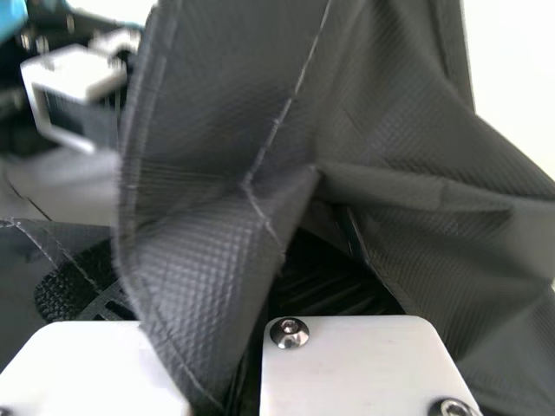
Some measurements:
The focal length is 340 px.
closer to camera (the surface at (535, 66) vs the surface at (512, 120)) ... The surface at (535, 66).
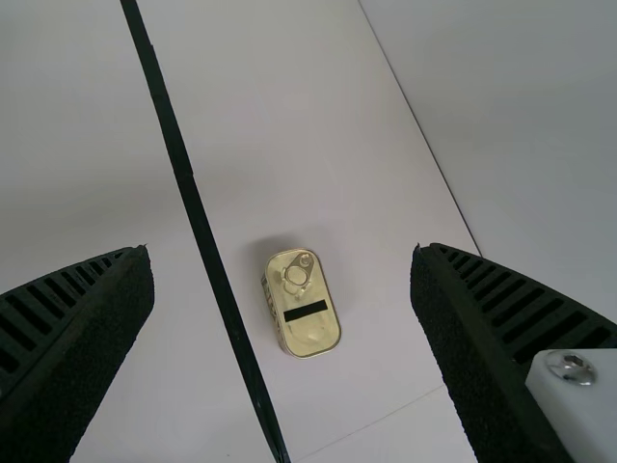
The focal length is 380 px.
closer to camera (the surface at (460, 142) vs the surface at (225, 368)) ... The surface at (225, 368).
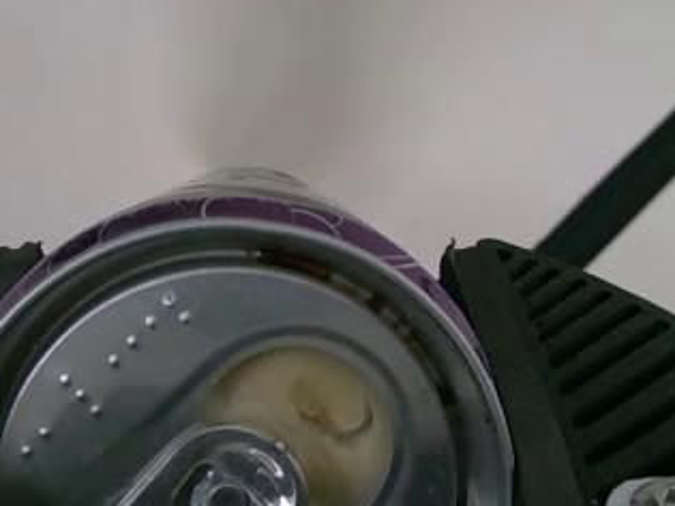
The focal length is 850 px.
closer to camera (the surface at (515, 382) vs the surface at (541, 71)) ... The surface at (515, 382).
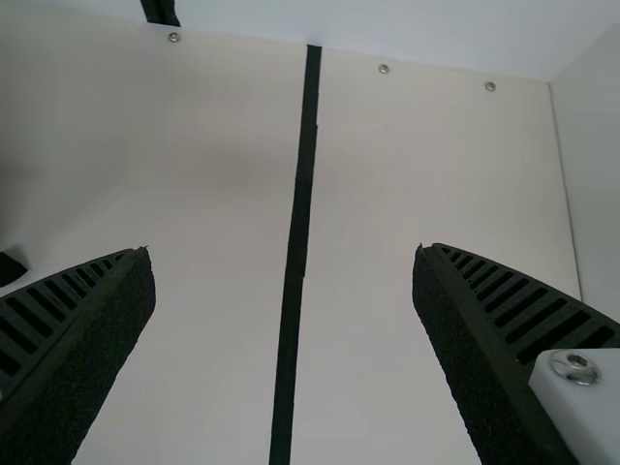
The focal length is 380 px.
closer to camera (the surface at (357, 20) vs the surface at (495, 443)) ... The surface at (495, 443).
